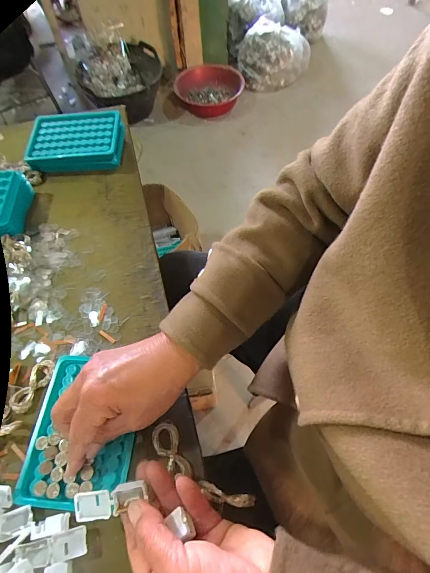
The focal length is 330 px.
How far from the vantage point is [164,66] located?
172.7cm

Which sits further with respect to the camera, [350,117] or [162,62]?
[162,62]

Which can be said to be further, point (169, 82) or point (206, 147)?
point (169, 82)

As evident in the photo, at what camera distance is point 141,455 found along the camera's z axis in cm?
29.6

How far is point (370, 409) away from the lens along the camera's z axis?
0.635 ft

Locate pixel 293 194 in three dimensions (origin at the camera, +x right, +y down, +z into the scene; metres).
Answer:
(0.074, -0.087, 0.306)

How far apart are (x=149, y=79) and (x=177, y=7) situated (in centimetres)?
43.8

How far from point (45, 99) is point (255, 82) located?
110.6cm

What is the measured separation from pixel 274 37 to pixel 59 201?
5.536 feet

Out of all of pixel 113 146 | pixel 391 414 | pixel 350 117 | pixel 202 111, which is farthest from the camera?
pixel 202 111

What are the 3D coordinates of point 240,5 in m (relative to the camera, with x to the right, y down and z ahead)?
(0.136, -1.488, 1.727)

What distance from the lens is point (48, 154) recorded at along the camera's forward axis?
0.459 m

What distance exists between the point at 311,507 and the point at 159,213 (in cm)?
96.7

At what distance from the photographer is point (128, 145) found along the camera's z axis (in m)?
0.510

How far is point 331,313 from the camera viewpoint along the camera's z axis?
0.247 meters

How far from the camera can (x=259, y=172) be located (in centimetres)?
153.4

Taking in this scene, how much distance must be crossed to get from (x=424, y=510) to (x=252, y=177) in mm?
1462

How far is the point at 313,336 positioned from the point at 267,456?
8.65 inches

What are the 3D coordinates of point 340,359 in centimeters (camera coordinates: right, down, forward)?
(8.6, 5.0, 22.5)

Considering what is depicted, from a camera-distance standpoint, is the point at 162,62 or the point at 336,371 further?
the point at 162,62

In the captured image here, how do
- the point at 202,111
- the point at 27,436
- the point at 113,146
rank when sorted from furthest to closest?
the point at 202,111 > the point at 113,146 > the point at 27,436

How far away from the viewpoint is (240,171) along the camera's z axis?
4.839 feet

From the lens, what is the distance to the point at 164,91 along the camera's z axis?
1667 mm
